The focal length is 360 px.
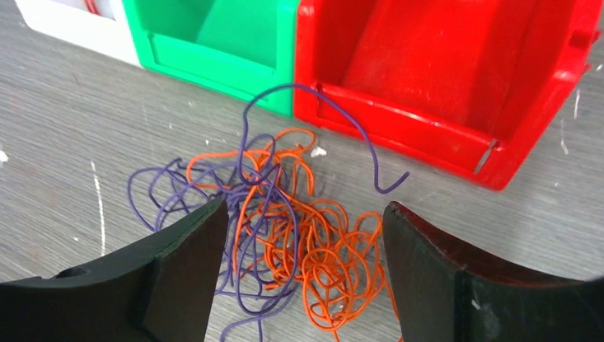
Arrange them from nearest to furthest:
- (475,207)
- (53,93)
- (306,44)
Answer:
(306,44) < (475,207) < (53,93)

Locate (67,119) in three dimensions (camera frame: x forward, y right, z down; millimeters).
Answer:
(299, -196, -43)

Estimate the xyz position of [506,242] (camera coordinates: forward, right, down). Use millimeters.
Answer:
(197, 115, 40)

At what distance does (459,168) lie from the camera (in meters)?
0.181

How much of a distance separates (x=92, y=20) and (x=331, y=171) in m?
0.198

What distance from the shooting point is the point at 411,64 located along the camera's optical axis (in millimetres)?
226

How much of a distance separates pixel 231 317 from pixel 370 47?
7.85 inches

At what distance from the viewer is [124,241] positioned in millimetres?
263

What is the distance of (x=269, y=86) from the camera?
0.206 metres

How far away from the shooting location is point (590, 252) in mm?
185

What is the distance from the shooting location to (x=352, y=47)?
230 millimetres

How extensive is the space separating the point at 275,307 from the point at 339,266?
50 millimetres

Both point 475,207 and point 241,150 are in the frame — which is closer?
point 475,207

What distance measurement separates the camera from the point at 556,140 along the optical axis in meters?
0.199

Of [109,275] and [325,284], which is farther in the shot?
[325,284]

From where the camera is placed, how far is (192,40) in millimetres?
270

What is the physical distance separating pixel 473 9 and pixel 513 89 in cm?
6.6

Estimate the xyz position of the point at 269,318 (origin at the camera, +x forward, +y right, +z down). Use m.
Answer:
(0.225, -0.020, 0.093)

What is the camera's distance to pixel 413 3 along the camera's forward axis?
9.19 inches

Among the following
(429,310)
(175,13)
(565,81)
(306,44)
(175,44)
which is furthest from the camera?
(175,13)

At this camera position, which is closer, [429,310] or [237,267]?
[429,310]

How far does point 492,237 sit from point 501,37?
4.82 inches

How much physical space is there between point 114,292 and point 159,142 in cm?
22.2
